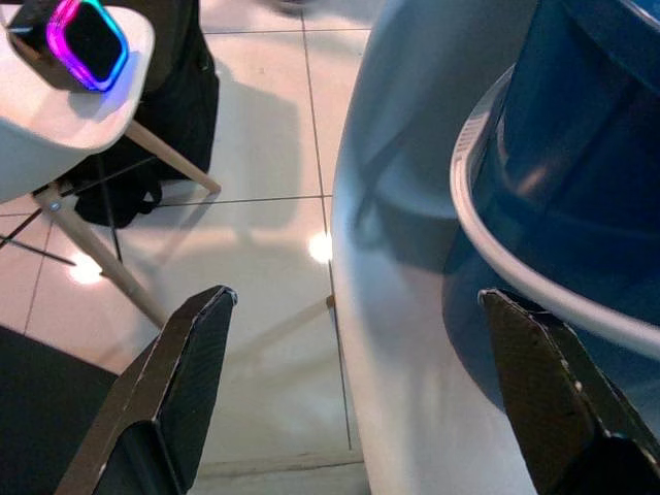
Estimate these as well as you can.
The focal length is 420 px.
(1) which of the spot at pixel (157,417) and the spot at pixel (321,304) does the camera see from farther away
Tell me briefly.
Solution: I think the spot at pixel (321,304).
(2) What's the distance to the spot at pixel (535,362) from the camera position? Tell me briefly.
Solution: Maybe 84mm.
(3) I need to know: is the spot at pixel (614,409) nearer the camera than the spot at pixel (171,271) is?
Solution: Yep
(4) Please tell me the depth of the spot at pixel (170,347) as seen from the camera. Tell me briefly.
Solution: Looks like 79mm.
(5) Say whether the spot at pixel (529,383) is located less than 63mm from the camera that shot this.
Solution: Nope
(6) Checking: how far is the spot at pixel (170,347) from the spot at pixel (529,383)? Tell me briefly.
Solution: Around 72mm, point to point.
